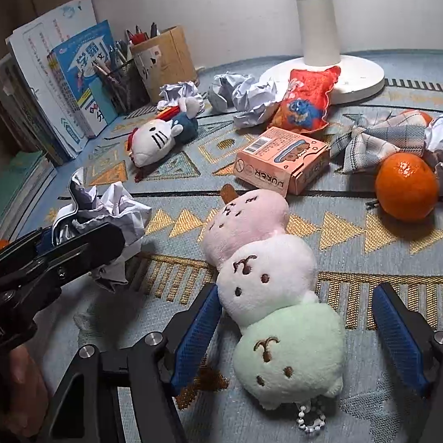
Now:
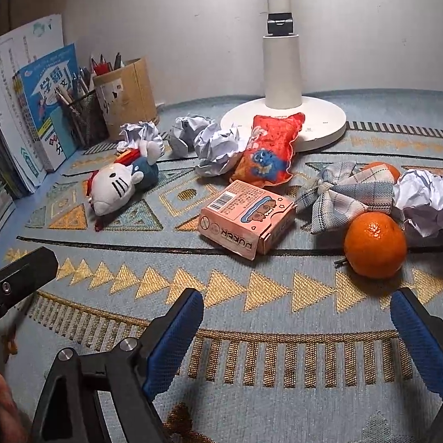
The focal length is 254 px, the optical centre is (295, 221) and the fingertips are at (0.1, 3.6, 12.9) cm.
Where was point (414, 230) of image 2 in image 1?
out of view
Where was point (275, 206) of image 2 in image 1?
[308, 148]
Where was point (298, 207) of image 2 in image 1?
[332, 151]
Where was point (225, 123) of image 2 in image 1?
[262, 78]
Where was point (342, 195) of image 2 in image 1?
[375, 138]
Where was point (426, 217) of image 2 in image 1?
out of view
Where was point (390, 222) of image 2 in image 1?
[421, 163]
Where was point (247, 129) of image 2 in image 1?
[284, 83]
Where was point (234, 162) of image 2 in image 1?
[271, 111]
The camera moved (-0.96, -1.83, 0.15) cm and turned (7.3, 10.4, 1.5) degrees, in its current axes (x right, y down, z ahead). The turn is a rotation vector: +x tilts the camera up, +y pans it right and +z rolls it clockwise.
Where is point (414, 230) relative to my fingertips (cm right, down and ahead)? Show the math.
In image 1: out of view, so can't triangulate
Estimated depth ≈ 15.0 cm
Right of the camera ≈ 7.7 cm
Down from the camera ≈ 0.6 cm
Offset = (right, down, depth) - fingertips = (7.7, 0.6, 15.0) - (0.1, 3.6, 12.9) = (7.6, -3.0, 2.1) cm
Is that point where the fingertips would close? no
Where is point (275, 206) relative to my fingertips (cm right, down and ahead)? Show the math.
In image 1: (308, 148)
Lens distortion: too large to triangulate
Estimated depth ≈ 17.4 cm
Right of the camera = (x - centre x) · depth / focal length = (275 - 295) · 17.4 / 254 = -1.4 cm
Down from the camera = (y - centre y) · depth / focal length = (206 - 221) · 17.4 / 254 = -1.0 cm
Offset = (right, down, depth) - fingertips = (-1.4, -1.0, 17.4) - (0.1, 3.6, 12.9) = (-1.5, -4.6, 4.5) cm
Is that point where the fingertips would close? no
